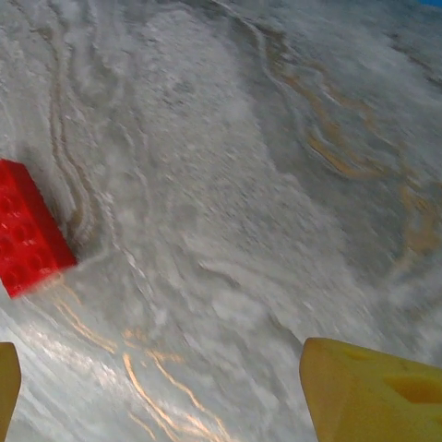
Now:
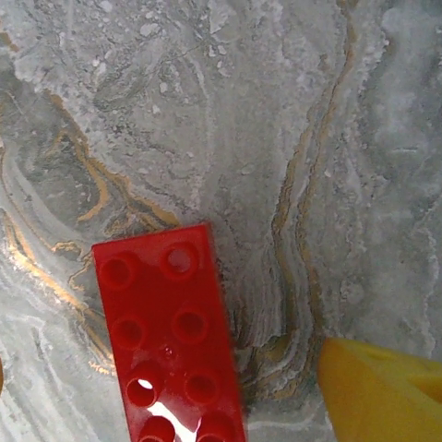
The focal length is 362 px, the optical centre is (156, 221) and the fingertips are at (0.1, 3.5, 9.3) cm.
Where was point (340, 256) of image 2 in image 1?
[87, 154]
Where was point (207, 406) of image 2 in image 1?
[25, 242]
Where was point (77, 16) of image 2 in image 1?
out of view
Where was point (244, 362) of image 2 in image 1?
[65, 232]
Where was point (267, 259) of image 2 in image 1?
[56, 171]
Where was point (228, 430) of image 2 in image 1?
[45, 257]
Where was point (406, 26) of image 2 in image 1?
[75, 38]
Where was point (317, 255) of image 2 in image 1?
[77, 158]
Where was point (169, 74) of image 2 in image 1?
out of view
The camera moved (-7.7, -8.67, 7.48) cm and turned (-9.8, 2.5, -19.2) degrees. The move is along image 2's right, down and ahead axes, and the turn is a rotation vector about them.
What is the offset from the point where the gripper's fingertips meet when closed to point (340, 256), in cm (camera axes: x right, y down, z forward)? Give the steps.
Same point in image 1: (87, 154)
Lens distortion: small
Corrected for the turn = (87, 154) rotated by (9.8, -2.5, 19.2) degrees = (105, 64)
Shift in x = 105 - 340 = -235 px
Pixels from centre = 105 - 156 = -51 px
Depth = (focal length * move right - pixels from centre * move ahead) / shift = (362 * (-7.7) - (-51) * 7.48) / (-235) = (-2787.4 - (-381.48)) / (-235) = -2405.92 / (-235) = 10.2 cm
Right of the camera = (x - centre x) * depth / focal length = (340 - 156) * 10.2 / 362 = 5.2 cm
Down from the camera = (y - centre y) * depth / focal length = (256 - 221) * 10.2 / 362 = 1.0 cm
Offset = (right, down, depth) - fingertips = (5.2, 1.0, 10.2) - (0.1, 3.5, 9.3) = (5.1, -2.5, 0.9) cm
Between the fingers? no
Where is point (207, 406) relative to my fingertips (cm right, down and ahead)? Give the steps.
Same point in image 1: (25, 242)
Lens distortion: small
Corrected for the turn = (25, 242) rotated by (9.8, -2.5, 19.2) degrees = (16, 132)
Shift in y = 132 - 406 = -274 px
Pixels from centre = 132 - 221 = -89 px
Depth = (focal length * move down - pixels from centre * move ahead) / shift = (362 * (-8.67) - (-89) * 7.48) / (-274) = (-3138.54 - (-665.72)) / (-274) = -2472.82 / (-274) = 9.0 cm
Right of the camera = (x - centre x) * depth / focal length = (207 - 156) * 9.0 / 362 = 1.3 cm
Down from the camera = (y - centre y) * depth / focal length = (406 - 221) * 9.0 / 362 = 4.6 cm
Offset = (right, down, depth) - fingertips = (1.3, 4.6, 9.0) - (0.1, 3.5, 9.3) = (1.2, 1.1, -0.3) cm
Between the fingers? yes
